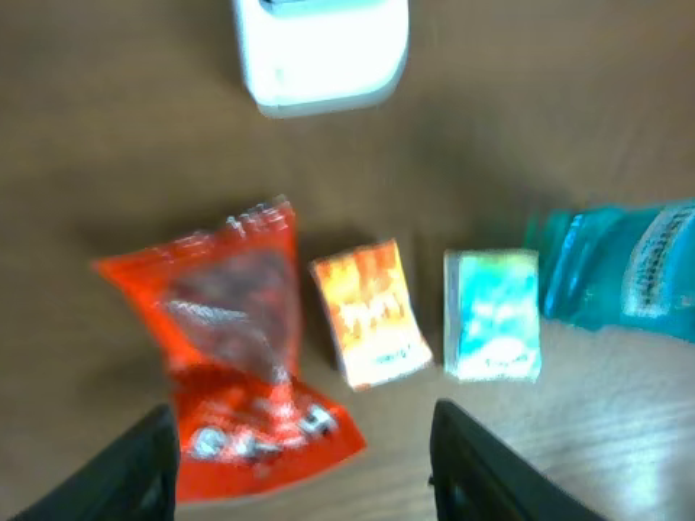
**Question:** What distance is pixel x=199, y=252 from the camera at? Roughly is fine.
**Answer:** From where the picture was taken, pixel x=199, y=252 is about 239 mm away.

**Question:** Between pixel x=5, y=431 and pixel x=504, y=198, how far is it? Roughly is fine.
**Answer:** A string stretched from pixel x=504, y=198 to pixel x=5, y=431 would measure 336 mm.

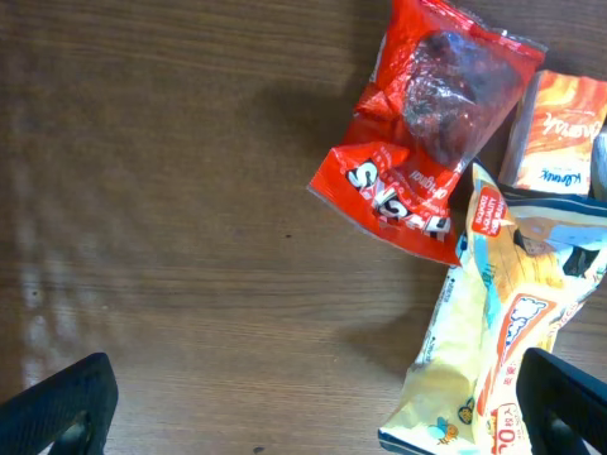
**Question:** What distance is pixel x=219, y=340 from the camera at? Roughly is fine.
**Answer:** From where the picture was taken, pixel x=219, y=340 is about 312 mm away.

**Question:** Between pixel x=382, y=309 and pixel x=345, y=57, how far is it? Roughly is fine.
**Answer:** A string stretched from pixel x=345, y=57 to pixel x=382, y=309 would measure 181 mm.

